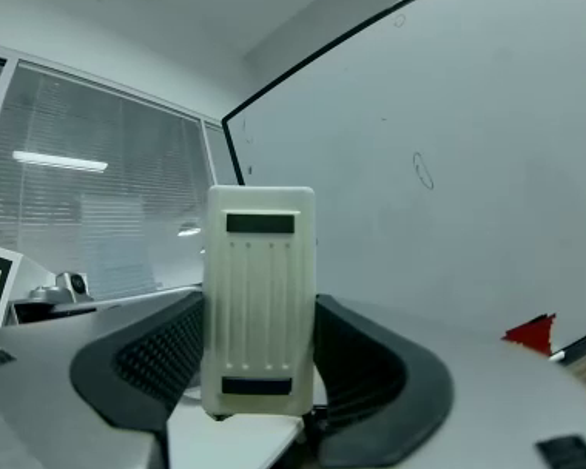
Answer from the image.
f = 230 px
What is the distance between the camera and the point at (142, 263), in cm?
Looks like 99.0 cm.
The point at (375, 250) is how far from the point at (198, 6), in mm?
My estimate is 2639 mm.
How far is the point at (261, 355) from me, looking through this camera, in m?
Estimated at 0.102 m.
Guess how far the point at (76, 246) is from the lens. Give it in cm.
73.3 cm or so.
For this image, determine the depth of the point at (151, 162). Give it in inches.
Close to 44.0 in.
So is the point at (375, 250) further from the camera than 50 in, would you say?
Nope
